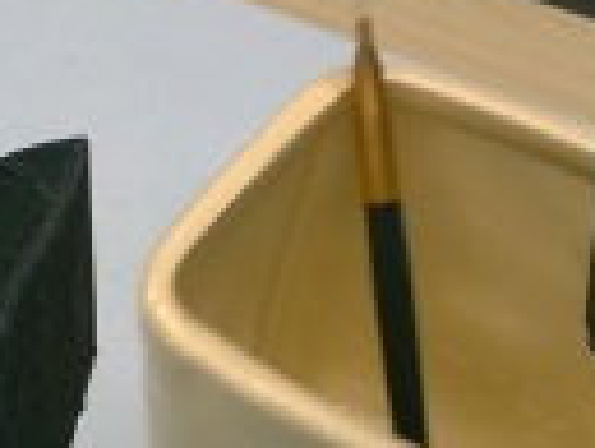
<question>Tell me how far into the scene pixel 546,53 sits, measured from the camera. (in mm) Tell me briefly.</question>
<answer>428 mm.</answer>
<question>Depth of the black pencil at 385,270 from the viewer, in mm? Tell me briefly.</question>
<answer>Roughly 194 mm from the viewpoint.</answer>
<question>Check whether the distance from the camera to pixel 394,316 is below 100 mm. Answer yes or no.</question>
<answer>no</answer>
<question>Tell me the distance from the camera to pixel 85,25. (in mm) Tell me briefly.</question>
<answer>About 393 mm.</answer>
